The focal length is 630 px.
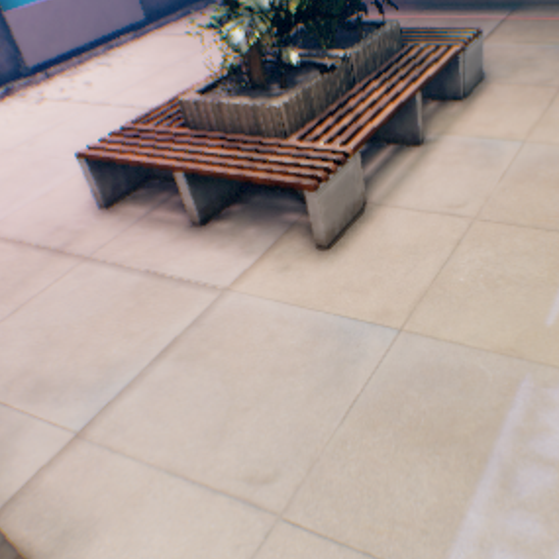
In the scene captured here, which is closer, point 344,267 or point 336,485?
point 336,485

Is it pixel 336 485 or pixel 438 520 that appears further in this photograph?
pixel 336 485

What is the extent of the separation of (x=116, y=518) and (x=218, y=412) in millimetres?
806

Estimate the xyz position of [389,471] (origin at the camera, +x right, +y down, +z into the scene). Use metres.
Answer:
(0.60, 1.04, 3.31)

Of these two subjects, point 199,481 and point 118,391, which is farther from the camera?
point 118,391

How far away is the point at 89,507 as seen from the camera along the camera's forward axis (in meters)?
3.62

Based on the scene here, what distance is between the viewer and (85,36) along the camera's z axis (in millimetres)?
11161

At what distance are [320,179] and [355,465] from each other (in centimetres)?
236

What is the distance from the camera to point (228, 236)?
5677 millimetres

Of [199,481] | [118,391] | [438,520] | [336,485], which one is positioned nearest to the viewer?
[438,520]

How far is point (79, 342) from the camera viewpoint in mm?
4872

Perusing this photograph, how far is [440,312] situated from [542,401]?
102cm

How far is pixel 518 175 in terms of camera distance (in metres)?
5.51

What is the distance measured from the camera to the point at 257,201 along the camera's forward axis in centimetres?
610

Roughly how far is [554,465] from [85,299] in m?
3.79

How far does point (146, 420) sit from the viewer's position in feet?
13.3

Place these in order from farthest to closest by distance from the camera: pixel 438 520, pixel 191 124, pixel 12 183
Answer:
pixel 12 183 > pixel 191 124 > pixel 438 520

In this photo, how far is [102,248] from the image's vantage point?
5953 millimetres

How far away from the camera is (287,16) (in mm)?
5512

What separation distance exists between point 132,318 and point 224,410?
1357 mm

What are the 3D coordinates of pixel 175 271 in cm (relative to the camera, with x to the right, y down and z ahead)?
(-81, -6, 538)

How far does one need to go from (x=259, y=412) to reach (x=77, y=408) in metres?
1.23

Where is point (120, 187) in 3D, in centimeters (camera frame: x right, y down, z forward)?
(-153, -91, 662)
